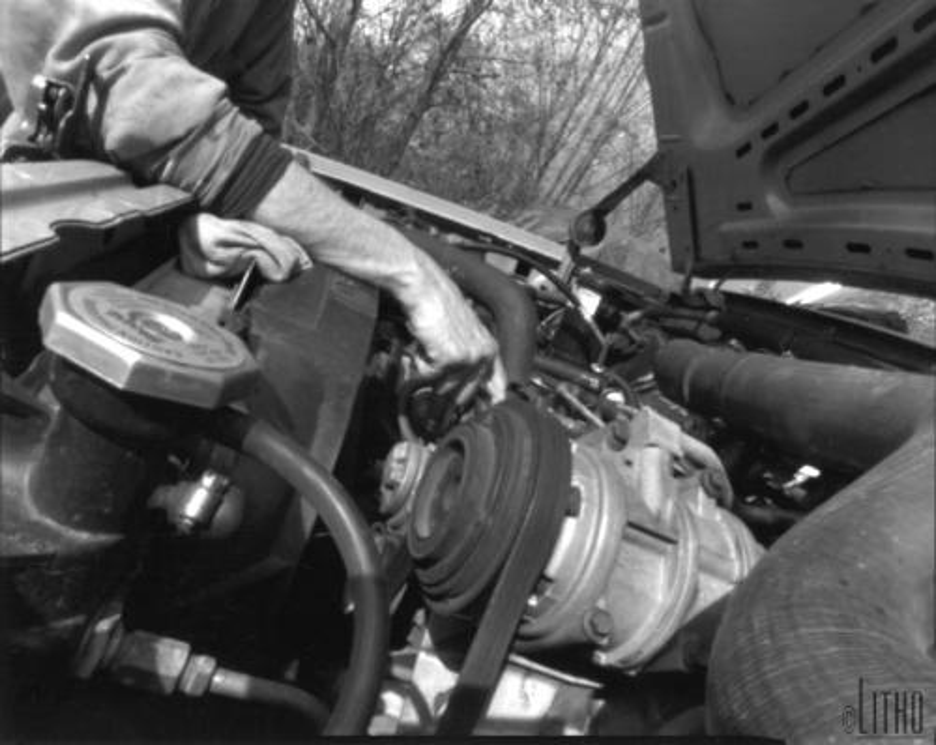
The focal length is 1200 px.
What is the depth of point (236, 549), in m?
0.647
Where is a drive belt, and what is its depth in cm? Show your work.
Location: (515, 566)
Edge pixels: (463, 734), (553, 420)
Size in pixels = √((553 − 463)² + (734 − 420)²) = 327 px
True size ≈ 17.0 cm
Distance = focal length × true size / size in pixels = 1200 × 17.0 / 327 = 62.4 cm
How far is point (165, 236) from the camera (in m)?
0.745
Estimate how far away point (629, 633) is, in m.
0.655
